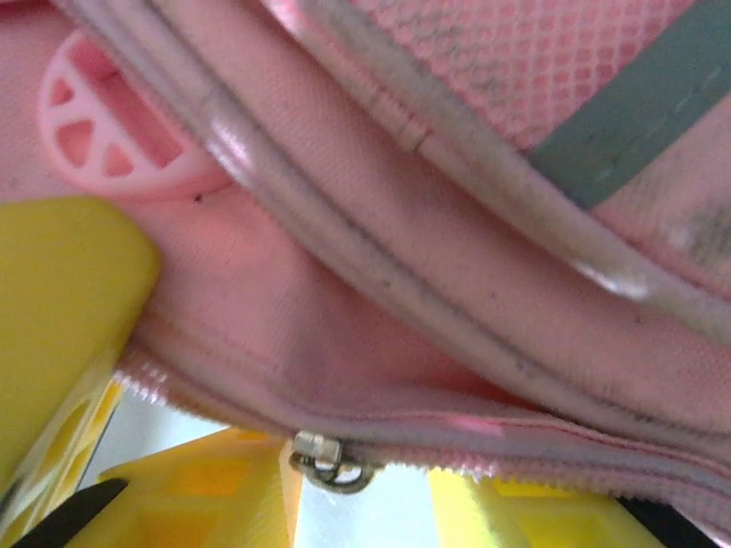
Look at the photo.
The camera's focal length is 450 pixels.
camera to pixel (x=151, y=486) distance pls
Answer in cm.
6.2 cm
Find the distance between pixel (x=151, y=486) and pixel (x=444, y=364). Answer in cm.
4.6 cm
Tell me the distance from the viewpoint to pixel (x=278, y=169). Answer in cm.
6.2 cm
